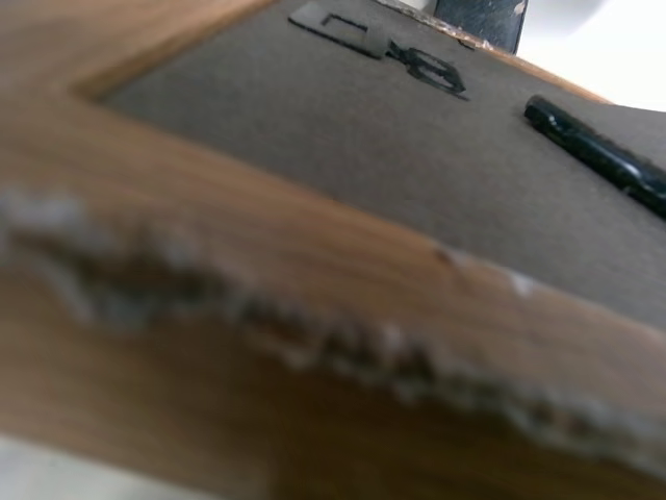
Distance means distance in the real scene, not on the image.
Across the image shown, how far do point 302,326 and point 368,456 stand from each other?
26mm

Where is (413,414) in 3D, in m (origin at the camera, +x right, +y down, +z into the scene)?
(0.014, 0.027, 0.067)

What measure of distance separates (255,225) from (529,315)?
0.055m

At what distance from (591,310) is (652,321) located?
0.027 m

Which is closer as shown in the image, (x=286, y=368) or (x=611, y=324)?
(x=286, y=368)

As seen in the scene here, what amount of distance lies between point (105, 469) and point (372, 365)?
4.8cm

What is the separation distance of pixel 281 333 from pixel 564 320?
0.058 meters

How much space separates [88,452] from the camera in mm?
68

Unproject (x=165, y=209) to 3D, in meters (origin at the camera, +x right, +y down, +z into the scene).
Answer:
(-0.026, -0.006, 0.067)

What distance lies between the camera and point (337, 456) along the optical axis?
0.215ft

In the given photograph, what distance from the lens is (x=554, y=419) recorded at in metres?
0.067

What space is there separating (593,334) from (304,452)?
0.204ft

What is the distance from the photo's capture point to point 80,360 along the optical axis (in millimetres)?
49

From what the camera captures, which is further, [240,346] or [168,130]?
[168,130]

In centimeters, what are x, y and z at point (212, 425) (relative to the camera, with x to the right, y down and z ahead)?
(-1.5, 2.3, 5.4)

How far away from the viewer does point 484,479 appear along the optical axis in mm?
71

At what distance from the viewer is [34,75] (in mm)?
60

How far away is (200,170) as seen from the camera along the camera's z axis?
75 millimetres

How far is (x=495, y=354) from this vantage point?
0.069 m

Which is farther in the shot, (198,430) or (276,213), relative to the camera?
(276,213)

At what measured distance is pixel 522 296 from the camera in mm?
84
